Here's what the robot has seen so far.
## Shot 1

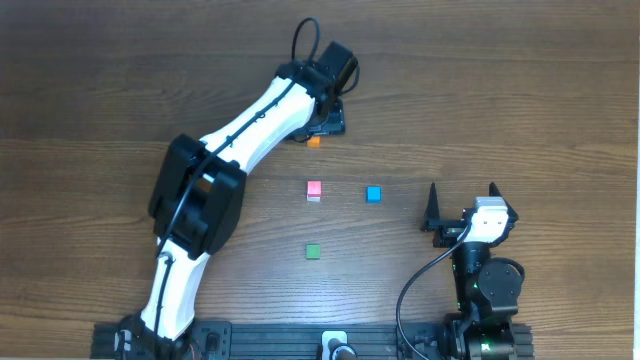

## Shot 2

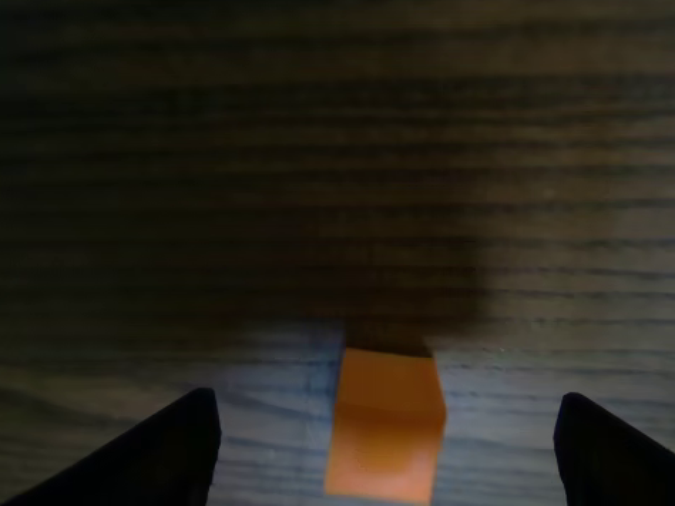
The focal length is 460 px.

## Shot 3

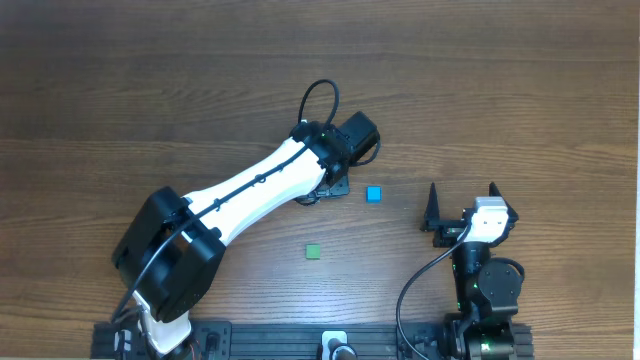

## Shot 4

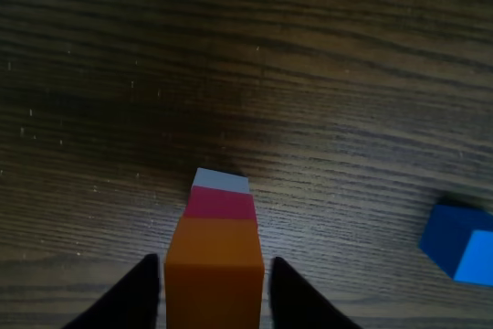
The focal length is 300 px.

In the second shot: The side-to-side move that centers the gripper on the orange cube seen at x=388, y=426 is 0.001 m to the right.
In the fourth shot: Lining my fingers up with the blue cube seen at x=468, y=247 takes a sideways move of 0.109 m to the right.
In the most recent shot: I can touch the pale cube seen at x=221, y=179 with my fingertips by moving 0.001 m to the right, 0.007 m up and 0.051 m forward.
